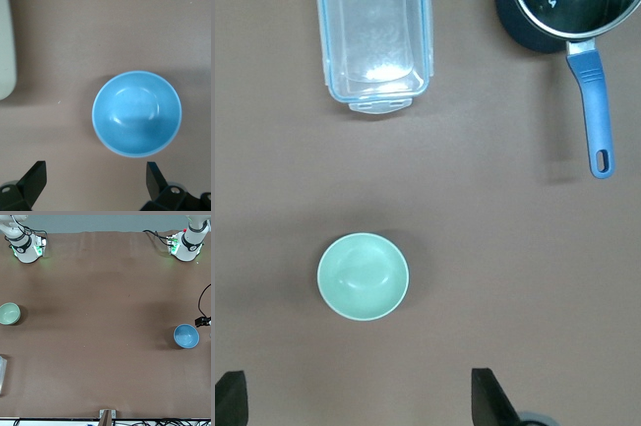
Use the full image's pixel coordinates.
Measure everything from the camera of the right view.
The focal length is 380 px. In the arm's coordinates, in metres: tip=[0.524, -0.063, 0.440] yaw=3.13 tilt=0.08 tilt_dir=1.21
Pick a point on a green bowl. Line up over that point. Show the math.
Green bowl: pixel (363, 276)
Spot straight below the gripper: (382, 222)
Offset right in the image ~ -0.032 m
Offset up in the image ~ -0.085 m
Image right, in the arm's axes = (cos(yaw), sin(yaw)) = (cos(3.13), sin(3.13)) = (-1.000, 0.012)
Image up, in the arm's axes = (-sin(yaw), cos(yaw)) = (-0.012, -1.000)
Move = offset right * image right + offset up * image up = -0.032 * (-1.000, 0.012) + (-0.085) * (-0.012, -1.000) = (0.033, 0.085) m
Goal = tip + move = (0.524, -0.063) + (0.033, 0.085) = (0.557, 0.022) m
Length of the move = sqrt(0.033**2 + 0.085**2) = 0.091 m
Lined up before moving (within 0.02 m)? 0.091 >= 0.02, so no
